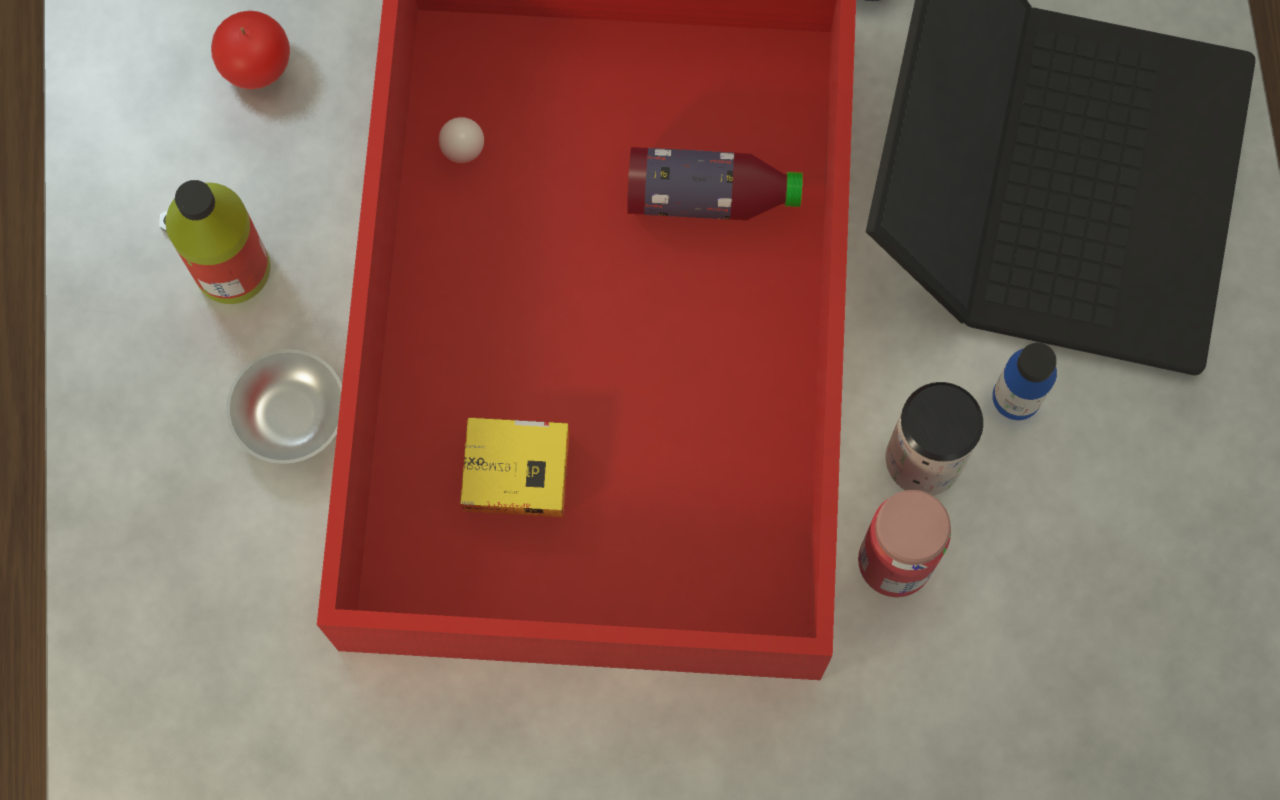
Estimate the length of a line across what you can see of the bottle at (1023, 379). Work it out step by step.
Physical span ≈ 4.1 cm
Opposite edges: (1004, 368), (1047, 394)
Span in the image = √((1047 - 1004)² + (394 - 368)²) = 50 px
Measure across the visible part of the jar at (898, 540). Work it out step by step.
Physical span ≈ 6.0 cm
Opposite edges: (869, 526), (939, 561)
Span in the image = √((939 - 869)² + (561 - 526)²) = 78 px
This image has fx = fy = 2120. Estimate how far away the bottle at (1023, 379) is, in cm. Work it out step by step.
Depth = focal length · physical span / span in the image = 2120 · 4.1 / 50 = 173.8 cm
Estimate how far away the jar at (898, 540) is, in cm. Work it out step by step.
Depth = focal length · physical span / span in the image = 2120 · 6.0 / 78 = 163.1 cm
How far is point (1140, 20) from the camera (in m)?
1.922
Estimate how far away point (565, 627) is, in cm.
164.5
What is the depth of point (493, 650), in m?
1.710
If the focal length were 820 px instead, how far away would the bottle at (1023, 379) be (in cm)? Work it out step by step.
Depth = focal length · physical span / span in the image = 820 · 4.1 / 50 = 67.2 cm
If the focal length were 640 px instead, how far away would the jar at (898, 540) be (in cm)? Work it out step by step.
Depth = focal length · physical span / span in the image = 640 · 6.0 / 78 = 49.2 cm
